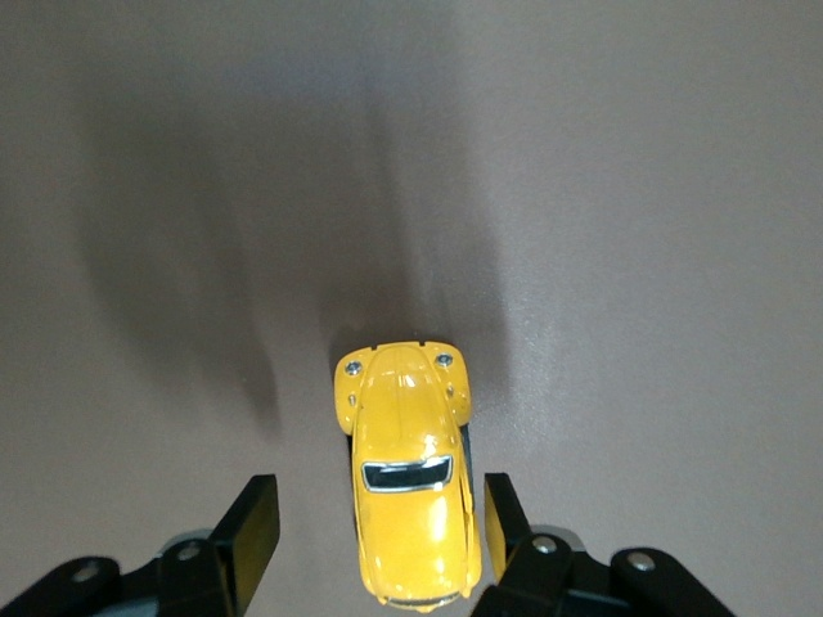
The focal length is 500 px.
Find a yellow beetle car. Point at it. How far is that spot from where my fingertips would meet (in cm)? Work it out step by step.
Where the fingertips would meet: pixel (381, 491), depth ≈ 16.4 cm
Yellow beetle car: pixel (401, 392), depth ≈ 15.3 cm
Ahead = object depth - fingertip depth = 15.3 - 16.4 = -1.1 cm
Right of the fingertips ≈ 0.7 cm
Down from the fingertips ≈ -3.5 cm
Total distance = sqrt(ahead^2 + right^2 + down^2) = sqrt((-1.1)^2 + 0.7^2 + (-3.5)^2) = 3.7 cm
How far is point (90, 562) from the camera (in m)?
0.10
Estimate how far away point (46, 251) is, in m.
0.18
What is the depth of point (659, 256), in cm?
18.0
